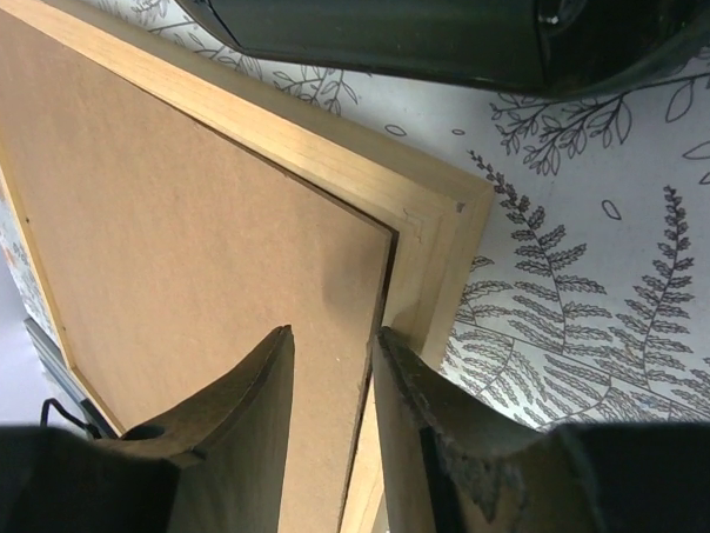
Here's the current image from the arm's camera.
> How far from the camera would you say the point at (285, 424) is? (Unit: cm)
12.6
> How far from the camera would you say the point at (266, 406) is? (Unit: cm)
9.4
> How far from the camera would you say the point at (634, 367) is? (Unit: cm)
11.9
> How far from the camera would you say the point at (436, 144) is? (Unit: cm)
13.1
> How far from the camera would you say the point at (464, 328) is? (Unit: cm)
15.0
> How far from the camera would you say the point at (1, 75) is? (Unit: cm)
32.2
